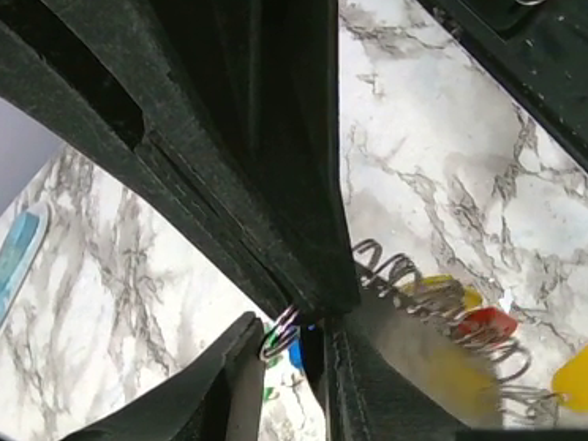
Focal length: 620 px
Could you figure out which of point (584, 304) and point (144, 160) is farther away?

point (584, 304)

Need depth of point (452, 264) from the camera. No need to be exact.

0.35 meters

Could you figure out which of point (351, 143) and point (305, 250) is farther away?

point (351, 143)

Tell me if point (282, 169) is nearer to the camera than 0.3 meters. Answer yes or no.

yes

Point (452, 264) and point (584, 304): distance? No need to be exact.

0.08 meters

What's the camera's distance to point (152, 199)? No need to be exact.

0.13 meters

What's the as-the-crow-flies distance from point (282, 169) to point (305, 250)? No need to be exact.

0.02 meters

